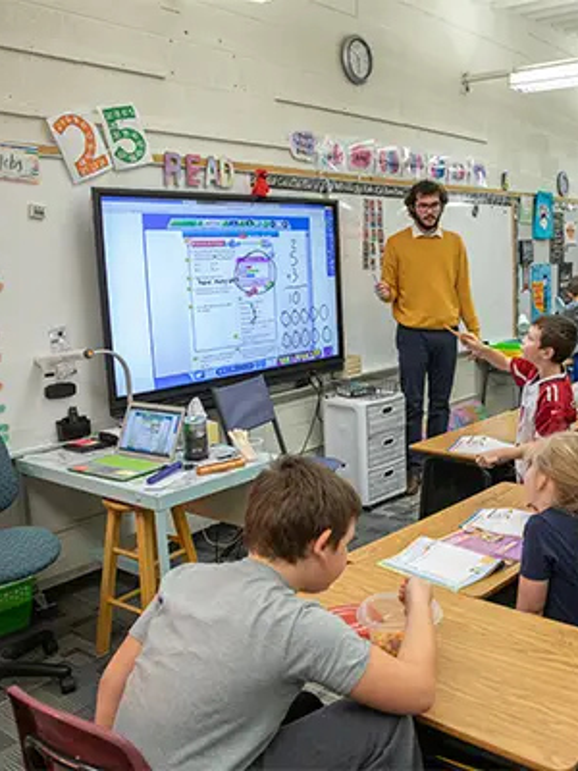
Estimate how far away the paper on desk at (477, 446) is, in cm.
346.9
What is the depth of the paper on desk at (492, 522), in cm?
240.0
